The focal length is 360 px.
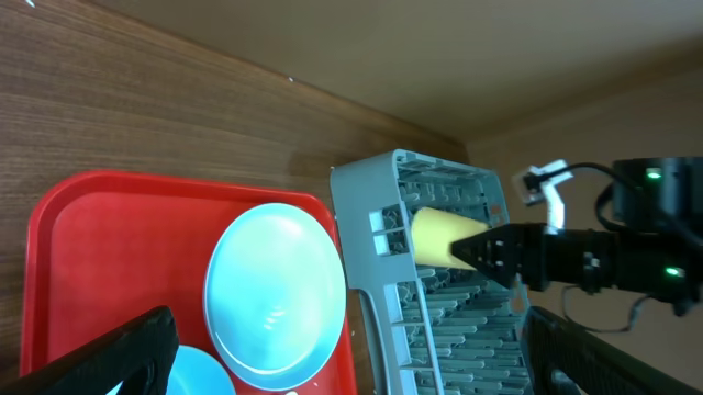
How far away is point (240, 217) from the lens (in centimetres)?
34.3

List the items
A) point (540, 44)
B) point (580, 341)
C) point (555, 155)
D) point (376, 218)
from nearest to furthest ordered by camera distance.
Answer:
point (580, 341), point (376, 218), point (540, 44), point (555, 155)

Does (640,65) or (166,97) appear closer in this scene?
(166,97)

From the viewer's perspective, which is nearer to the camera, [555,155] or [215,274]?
[215,274]

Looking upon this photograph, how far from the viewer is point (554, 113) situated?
34.27 inches

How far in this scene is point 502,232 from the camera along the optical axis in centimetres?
36.8

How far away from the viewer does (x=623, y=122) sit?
811 mm

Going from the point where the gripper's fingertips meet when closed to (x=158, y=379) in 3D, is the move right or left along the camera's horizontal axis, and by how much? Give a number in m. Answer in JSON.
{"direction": "left", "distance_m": 0.047}

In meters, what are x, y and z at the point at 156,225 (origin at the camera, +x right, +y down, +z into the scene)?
(-0.165, 0.023, 0.300)

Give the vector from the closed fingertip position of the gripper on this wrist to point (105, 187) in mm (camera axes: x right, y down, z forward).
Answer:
(-189, -43, 178)

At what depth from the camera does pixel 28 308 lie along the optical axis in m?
0.22

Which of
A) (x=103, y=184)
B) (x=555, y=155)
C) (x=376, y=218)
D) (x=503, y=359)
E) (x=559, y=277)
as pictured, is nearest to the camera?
(x=103, y=184)

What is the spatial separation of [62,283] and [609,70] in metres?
0.89

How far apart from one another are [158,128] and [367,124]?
0.36m

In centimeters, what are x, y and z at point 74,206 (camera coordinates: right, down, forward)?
(-20.2, 0.6, 25.7)

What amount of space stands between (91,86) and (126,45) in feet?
0.18

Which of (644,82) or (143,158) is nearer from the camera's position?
(143,158)

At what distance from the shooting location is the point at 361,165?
0.48m

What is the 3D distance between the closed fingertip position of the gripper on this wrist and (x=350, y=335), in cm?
38.9

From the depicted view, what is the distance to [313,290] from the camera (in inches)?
16.41

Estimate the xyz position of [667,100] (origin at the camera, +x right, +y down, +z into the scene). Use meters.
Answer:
(0.683, -0.213, 0.763)

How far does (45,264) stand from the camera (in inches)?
9.26

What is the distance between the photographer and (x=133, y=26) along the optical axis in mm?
329

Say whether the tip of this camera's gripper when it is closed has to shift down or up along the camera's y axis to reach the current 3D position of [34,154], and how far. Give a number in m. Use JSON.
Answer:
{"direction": "up", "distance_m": 0.065}

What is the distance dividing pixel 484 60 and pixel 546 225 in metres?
0.31

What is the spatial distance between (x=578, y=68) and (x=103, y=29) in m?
0.72

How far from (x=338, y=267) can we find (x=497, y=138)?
730 millimetres
